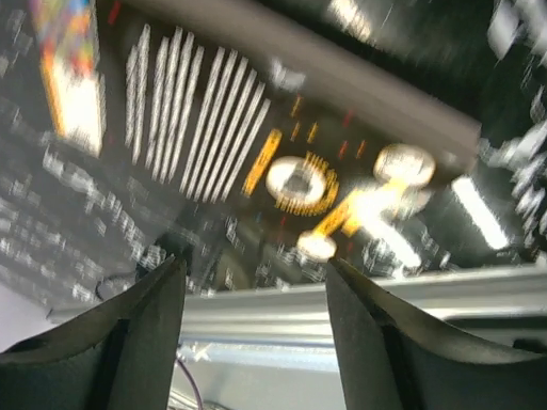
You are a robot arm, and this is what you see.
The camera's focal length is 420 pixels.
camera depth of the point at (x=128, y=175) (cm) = 29.6
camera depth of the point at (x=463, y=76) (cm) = 16.1
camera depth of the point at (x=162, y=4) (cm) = 15.7
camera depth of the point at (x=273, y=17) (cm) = 16.6
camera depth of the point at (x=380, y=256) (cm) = 27.4
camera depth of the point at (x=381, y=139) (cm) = 17.5
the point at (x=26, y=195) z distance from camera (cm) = 38.5
